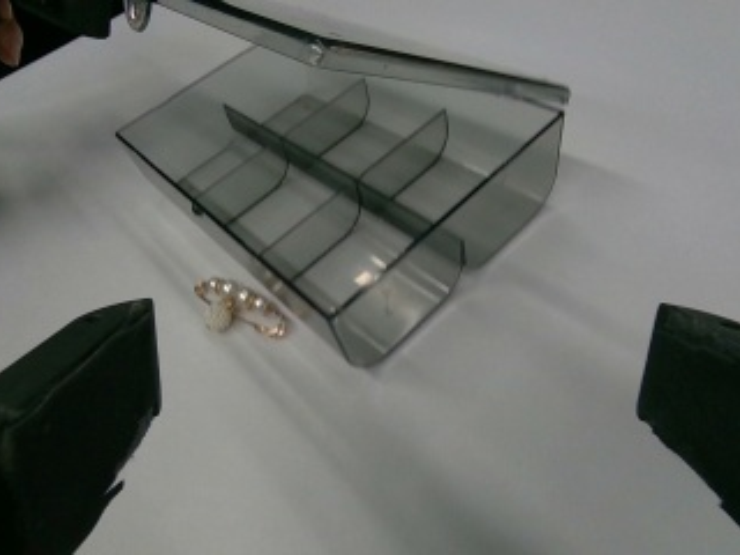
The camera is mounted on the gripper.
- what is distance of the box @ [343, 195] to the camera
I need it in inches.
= 10
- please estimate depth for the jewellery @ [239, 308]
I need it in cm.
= 22
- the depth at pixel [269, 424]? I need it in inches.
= 7
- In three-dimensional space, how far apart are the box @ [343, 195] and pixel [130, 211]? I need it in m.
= 0.13
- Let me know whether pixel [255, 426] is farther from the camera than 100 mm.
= yes
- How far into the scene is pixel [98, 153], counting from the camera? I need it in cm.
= 34
